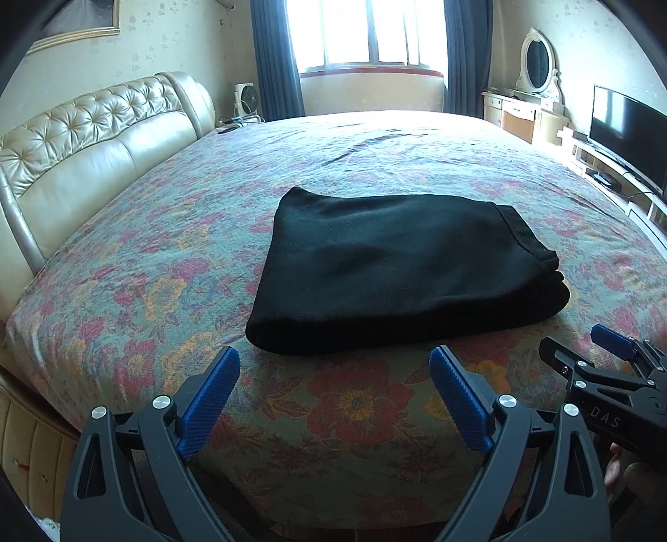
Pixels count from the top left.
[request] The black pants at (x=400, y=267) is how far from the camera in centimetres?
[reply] roughly 21.7 cm
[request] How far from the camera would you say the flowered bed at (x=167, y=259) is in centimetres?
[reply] roughly 33.8 cm
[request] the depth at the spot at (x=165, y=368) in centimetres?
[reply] roughly 20.0 cm
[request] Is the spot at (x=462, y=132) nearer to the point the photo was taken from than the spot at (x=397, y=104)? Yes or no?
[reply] yes
